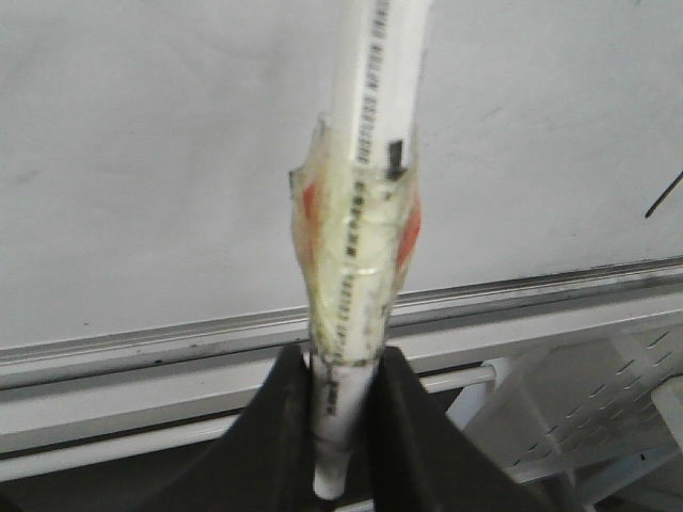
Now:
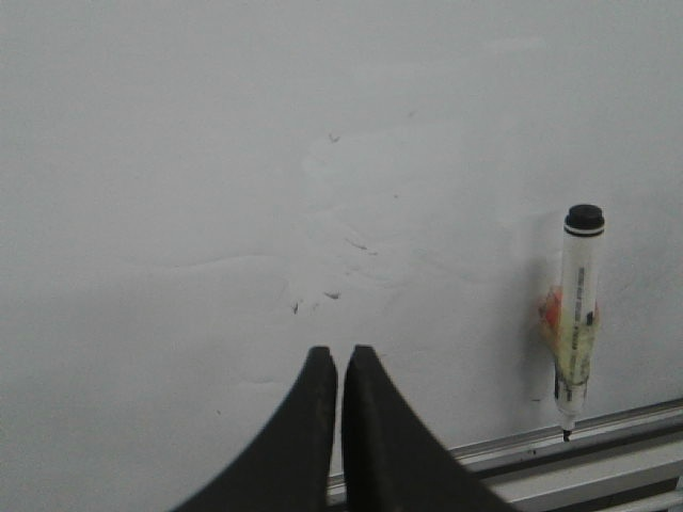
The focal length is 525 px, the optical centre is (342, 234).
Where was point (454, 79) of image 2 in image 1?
out of view
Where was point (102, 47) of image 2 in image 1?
out of view
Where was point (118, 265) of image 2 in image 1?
out of view
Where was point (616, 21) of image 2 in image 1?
out of view
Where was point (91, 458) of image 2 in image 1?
out of view
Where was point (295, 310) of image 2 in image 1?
out of view
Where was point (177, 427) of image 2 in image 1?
out of view
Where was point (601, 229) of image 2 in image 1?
out of view
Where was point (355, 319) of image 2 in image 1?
out of view
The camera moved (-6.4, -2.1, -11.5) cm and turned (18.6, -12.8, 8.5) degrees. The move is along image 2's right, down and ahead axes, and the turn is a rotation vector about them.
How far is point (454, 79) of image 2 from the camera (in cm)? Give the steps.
In image 1: out of view, so can't triangulate
Depth by eye ≈ 20.2 cm
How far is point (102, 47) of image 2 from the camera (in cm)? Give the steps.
In image 1: out of view, so can't triangulate
Depth by eye ≈ 17.7 cm
